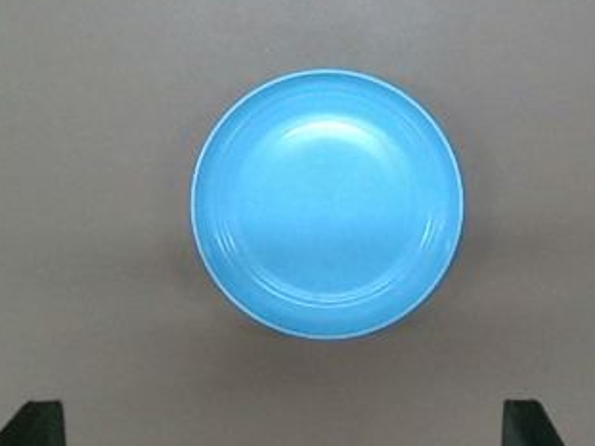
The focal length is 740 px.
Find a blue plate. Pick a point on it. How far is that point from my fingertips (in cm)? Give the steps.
Where the fingertips would meet: at (286, 417), depth ≈ 16.4 cm
Blue plate: at (324, 186), depth ≈ 55.6 cm
Forward = object depth − fingertip depth = 55.6 − 16.4 = 39.2 cm
Right of the fingertips ≈ 0.4 cm
Down from the fingertips ≈ -2.5 cm
Distance = √(forward² + right² + down²) = √(39.2² + 0.4² + (-2.5)²) = 39.3 cm
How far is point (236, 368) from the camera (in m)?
0.570
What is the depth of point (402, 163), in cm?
55.3
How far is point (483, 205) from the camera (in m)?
0.562
